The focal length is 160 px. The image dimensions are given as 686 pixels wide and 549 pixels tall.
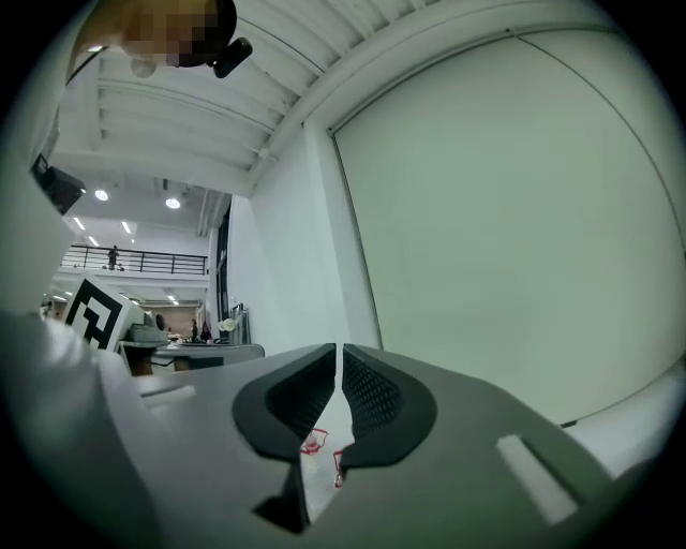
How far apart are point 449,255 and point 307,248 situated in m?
0.664

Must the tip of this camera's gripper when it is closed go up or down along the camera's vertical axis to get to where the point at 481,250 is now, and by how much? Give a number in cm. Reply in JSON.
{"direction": "up", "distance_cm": 12.3}

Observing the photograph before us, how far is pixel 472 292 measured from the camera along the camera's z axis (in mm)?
495

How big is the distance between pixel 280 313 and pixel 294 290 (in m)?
0.230

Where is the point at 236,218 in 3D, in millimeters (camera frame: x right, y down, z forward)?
(-1519, -732, 1987)

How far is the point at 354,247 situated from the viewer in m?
0.797

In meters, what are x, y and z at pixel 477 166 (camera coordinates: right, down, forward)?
(0.531, -0.411, 0.467)

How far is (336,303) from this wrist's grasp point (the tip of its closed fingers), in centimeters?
55.4

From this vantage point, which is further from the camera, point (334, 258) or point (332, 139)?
point (332, 139)

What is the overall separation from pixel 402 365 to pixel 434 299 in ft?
1.970

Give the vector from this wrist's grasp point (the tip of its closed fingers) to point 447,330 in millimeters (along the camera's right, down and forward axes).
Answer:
(406, 181, 433)

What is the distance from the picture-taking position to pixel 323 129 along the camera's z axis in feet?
3.246

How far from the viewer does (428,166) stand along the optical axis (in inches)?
23.99

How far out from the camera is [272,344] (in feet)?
3.438

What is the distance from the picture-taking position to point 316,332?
751mm

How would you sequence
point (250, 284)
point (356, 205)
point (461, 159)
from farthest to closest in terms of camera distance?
1. point (250, 284)
2. point (356, 205)
3. point (461, 159)

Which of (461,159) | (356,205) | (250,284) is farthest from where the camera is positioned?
(250,284)

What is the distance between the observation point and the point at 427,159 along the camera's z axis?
2.002 feet

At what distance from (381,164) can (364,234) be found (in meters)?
0.398

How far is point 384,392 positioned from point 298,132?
5.179 feet

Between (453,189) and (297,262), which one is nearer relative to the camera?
(453,189)

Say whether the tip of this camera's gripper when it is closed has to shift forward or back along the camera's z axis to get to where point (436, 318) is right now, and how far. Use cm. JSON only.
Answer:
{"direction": "forward", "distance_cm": 46.5}

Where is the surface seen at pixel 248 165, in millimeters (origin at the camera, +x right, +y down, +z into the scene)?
(-1051, -1147, 1445)

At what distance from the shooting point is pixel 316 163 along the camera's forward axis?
813mm

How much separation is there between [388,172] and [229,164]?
1.699m

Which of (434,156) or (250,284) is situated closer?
(434,156)

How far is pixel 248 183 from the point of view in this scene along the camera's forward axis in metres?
1.530
